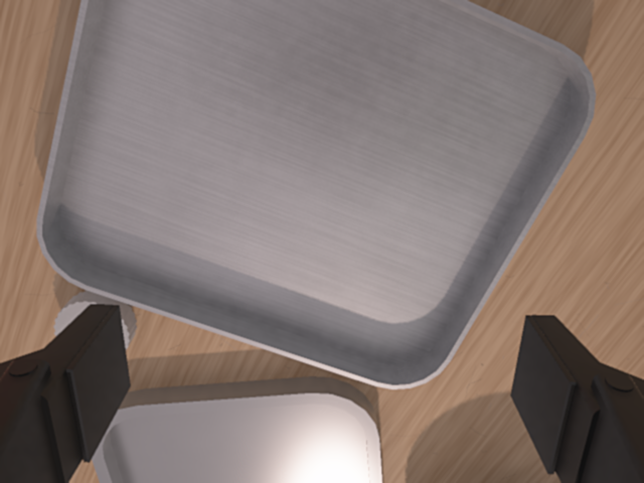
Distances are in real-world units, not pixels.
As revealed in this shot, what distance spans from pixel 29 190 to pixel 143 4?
0.362ft

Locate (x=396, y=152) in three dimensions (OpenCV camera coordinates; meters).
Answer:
(0.036, -0.043, 0.261)

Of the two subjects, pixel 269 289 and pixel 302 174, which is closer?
pixel 302 174

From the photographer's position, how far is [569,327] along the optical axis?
0.996 feet

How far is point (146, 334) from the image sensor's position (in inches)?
12.05

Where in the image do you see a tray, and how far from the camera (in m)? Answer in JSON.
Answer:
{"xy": [308, 169], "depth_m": 0.264}

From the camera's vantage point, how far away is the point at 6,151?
0.264 m

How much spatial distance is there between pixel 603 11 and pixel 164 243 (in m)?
0.233

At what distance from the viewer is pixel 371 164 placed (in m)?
0.263

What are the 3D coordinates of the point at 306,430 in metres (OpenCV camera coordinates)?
(-0.009, 0.115, 0.330)

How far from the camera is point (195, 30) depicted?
23.9 cm

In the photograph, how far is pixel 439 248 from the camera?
0.921ft

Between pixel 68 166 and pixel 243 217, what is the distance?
0.287 feet

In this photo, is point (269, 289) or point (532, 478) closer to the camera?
point (269, 289)

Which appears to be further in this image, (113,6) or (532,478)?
(532,478)

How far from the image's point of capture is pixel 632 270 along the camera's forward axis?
0.948 ft

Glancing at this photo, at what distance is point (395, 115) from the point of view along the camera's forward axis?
0.254 meters

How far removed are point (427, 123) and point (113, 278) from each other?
0.583 ft
